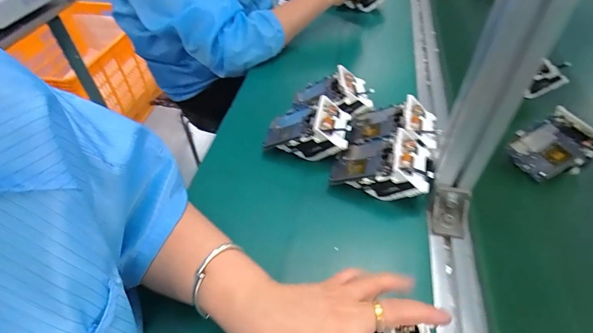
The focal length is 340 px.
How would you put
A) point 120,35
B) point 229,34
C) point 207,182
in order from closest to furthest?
point 207,182 → point 229,34 → point 120,35

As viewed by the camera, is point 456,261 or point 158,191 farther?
point 456,261

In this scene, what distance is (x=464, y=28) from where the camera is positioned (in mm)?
996

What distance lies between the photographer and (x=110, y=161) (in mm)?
256

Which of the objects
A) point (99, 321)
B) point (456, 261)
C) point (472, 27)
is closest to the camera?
point (99, 321)

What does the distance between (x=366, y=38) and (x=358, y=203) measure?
48.3 centimetres

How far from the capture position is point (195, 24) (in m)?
0.59

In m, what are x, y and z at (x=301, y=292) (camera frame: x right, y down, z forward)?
(0.004, 0.100, 0.267)

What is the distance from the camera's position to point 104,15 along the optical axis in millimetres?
1609

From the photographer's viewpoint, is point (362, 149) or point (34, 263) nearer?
point (34, 263)

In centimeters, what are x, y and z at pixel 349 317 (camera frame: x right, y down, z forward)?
(4.0, 11.2, 24.8)

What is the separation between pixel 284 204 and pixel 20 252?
0.31 m

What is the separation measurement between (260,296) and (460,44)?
3.476 feet

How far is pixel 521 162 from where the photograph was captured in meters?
0.44

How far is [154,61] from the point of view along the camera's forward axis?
0.83m

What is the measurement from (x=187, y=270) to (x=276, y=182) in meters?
0.20

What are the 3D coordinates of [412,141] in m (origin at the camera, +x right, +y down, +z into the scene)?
(0.145, -0.031, 0.419)

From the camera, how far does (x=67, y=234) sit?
17.5 cm

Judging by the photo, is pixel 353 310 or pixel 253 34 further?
pixel 253 34

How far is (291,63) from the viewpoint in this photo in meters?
0.67

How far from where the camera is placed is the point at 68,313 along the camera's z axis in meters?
0.17

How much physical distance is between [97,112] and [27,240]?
152mm

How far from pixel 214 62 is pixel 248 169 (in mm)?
256
